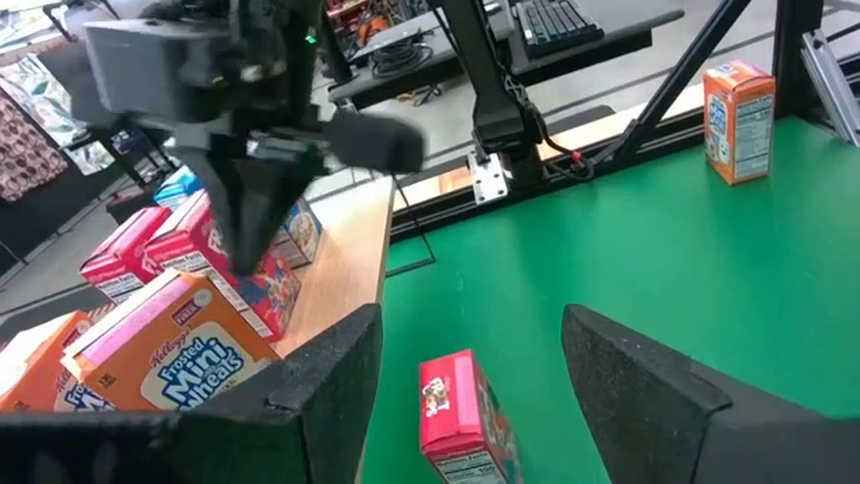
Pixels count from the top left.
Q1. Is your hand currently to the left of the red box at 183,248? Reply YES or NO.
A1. NO

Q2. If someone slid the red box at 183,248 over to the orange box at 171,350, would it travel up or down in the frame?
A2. down

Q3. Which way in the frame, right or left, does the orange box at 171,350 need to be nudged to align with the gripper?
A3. right

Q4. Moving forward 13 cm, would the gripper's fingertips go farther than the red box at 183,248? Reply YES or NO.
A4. NO

